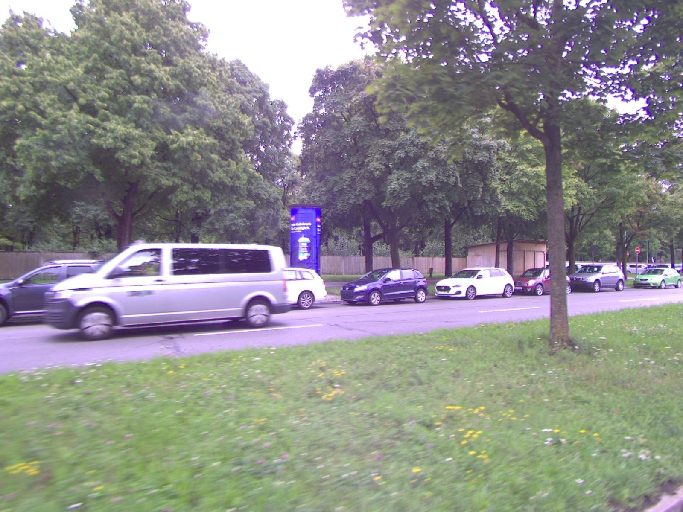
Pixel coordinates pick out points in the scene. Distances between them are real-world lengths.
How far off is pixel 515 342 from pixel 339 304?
31.3 feet

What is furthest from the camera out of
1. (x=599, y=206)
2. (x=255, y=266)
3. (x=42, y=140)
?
(x=599, y=206)

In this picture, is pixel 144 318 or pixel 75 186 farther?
pixel 75 186

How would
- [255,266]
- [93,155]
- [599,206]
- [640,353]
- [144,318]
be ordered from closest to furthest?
1. [640,353]
2. [144,318]
3. [255,266]
4. [93,155]
5. [599,206]

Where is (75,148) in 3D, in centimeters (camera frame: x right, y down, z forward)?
(-941, -366, 1447)

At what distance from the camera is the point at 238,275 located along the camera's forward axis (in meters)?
9.65

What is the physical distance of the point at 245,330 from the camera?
9240 mm

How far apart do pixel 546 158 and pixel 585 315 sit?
17.8 ft

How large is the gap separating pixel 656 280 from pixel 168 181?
32.4 metres

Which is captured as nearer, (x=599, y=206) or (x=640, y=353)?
(x=640, y=353)

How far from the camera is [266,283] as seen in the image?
32.8 ft

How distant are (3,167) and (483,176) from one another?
2140 centimetres

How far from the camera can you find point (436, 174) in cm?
1802

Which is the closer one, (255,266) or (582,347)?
(582,347)

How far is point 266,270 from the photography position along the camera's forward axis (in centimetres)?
1021

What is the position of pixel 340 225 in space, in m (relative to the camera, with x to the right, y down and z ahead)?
(-0.07, -2.18, 31.80)

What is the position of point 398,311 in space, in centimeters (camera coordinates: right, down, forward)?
(170, 162, 1285)

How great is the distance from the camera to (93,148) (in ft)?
51.2

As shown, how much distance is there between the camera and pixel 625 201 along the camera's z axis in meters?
29.4

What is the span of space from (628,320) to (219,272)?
895 cm

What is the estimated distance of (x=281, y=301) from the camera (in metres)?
10.3

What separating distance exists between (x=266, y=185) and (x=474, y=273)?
25095 millimetres

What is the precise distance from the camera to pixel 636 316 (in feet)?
31.8
